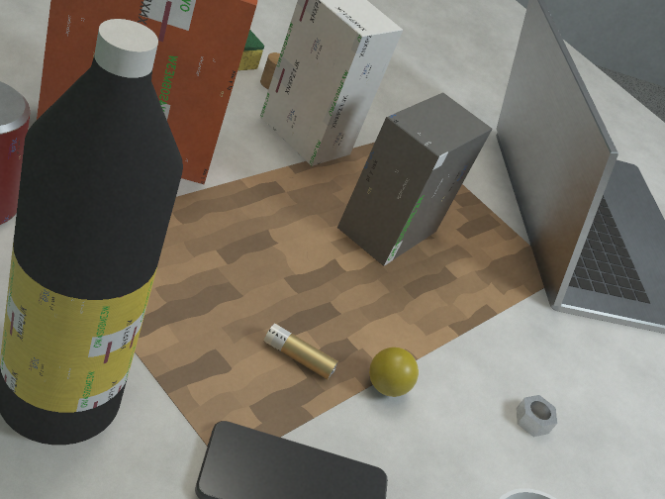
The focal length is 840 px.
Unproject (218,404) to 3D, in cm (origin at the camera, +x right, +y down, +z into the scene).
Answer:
(-9.1, 12.3, 67.4)

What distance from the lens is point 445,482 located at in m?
0.69

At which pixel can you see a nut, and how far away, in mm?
[539, 410], 776 mm

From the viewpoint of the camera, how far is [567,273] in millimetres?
862

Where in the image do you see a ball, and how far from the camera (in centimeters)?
[394, 371], 70.9 centimeters

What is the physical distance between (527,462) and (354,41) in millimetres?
440

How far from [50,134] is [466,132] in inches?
18.15

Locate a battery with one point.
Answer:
(301, 351)

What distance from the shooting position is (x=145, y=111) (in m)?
0.46

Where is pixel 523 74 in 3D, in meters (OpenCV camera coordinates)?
(0.234, -0.214, 1.020)

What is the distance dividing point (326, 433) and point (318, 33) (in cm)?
42.2

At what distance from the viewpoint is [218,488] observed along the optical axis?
2.005 ft

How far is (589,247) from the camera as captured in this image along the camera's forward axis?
3.252 ft

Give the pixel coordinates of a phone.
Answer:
[280, 469]

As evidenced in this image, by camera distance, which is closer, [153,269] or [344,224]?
[153,269]

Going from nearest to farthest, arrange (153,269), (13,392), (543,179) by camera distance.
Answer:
(153,269)
(13,392)
(543,179)

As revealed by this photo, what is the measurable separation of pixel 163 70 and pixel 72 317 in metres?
0.33

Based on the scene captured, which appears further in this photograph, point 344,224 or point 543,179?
point 543,179

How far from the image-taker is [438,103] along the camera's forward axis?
0.84 metres

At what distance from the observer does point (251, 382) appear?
2.298 ft

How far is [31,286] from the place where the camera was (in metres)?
0.51
